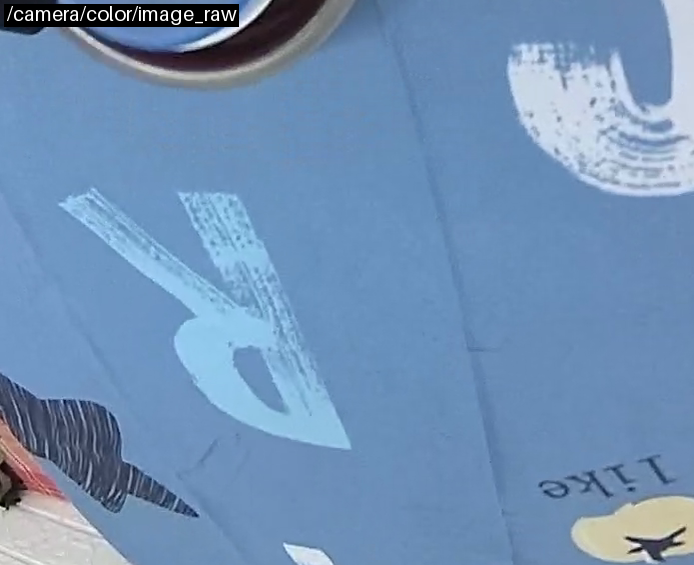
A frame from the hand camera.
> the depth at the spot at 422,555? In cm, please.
~56.2cm.
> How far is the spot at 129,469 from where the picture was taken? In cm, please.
~61.5cm.
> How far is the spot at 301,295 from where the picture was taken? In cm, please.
~38.1cm.
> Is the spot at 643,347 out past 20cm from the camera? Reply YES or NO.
YES.
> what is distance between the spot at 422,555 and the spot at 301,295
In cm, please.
~29.0cm.
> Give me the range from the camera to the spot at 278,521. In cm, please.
~59.3cm.
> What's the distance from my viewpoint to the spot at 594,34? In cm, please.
~24.1cm.
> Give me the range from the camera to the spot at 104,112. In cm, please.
~33.4cm.
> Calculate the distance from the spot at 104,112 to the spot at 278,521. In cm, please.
~38.4cm.
